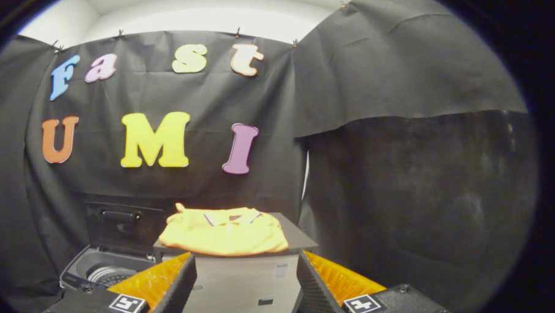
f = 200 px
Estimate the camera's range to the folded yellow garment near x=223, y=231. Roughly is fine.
Depth: 0.44m.
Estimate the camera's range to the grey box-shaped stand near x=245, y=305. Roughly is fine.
Depth: 0.37m.
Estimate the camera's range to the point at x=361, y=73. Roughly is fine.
Depth: 0.61m.
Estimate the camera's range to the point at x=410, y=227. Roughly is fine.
Depth: 0.47m.
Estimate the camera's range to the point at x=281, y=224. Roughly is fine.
Depth: 0.56m.
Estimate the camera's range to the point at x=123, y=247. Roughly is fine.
Depth: 0.50m.
